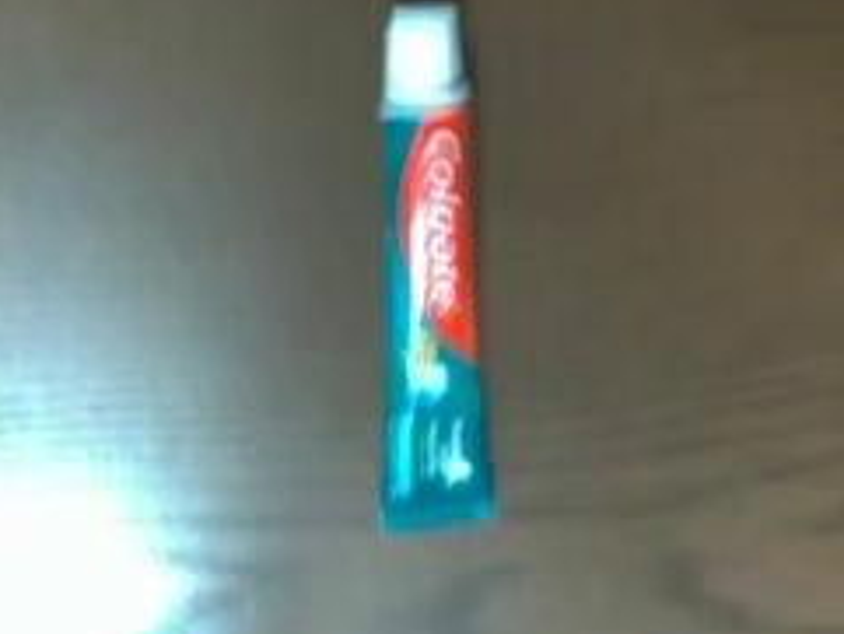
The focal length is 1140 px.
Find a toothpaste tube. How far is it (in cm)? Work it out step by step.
Position in the image: (436, 495)
Edge pixels: (439, 1), (439, 527)
Span in the image = 527 - 1 = 526 px
Actual span ≈ 14.7 cm
Distance = focal length × actual span / span in the image = 1140 × 14.7 / 526 = 31.9 cm
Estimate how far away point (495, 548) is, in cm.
34.4
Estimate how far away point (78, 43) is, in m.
0.28
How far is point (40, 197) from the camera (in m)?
0.29
